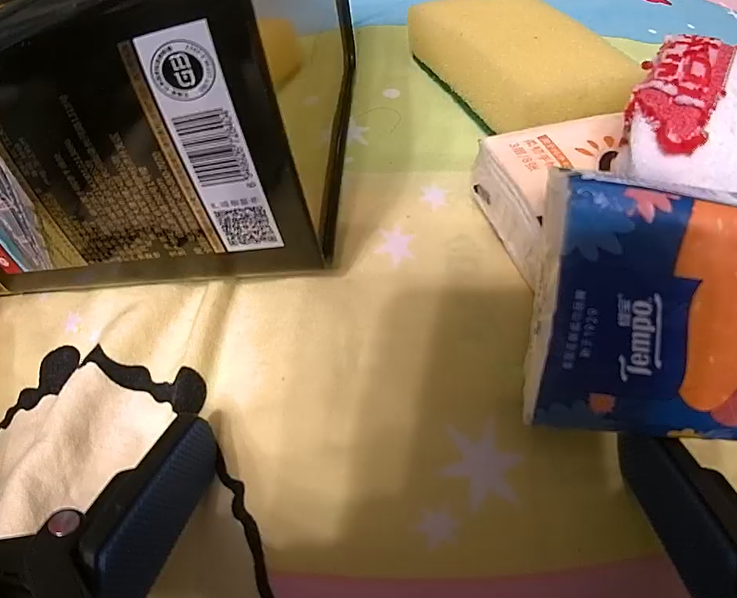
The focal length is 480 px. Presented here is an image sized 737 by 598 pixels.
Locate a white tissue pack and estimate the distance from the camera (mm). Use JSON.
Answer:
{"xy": [523, 177], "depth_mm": 118}

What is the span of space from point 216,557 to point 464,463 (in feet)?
0.201

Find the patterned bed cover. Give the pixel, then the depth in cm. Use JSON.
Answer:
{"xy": [390, 367], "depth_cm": 12.0}

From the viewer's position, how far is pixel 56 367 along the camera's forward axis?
12.7 centimetres

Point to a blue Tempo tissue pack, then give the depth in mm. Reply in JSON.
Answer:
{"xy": [696, 319], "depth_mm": 67}

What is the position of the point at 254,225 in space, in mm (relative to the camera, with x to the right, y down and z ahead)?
(-27, -17, 111)

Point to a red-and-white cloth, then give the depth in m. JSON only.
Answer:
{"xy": [720, 107], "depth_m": 0.084}

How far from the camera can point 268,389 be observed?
0.119 meters

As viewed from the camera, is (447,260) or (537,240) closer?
(537,240)

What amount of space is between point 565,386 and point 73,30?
0.115m

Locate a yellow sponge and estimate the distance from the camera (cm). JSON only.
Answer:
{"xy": [515, 52], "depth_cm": 15.3}

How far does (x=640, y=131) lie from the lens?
3.50 inches

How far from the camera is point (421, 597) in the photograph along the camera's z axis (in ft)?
0.286

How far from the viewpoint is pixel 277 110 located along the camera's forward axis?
8.6cm

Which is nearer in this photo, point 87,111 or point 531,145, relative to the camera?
point 87,111

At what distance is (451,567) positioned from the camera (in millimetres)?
90

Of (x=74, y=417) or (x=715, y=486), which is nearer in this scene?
(x=715, y=486)

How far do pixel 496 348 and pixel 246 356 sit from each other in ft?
0.213

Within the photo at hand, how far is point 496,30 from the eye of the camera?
0.536 ft

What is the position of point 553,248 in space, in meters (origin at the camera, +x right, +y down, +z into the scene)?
(0.031, -0.009, 0.077)

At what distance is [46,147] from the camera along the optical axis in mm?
88

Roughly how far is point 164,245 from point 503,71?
122 mm
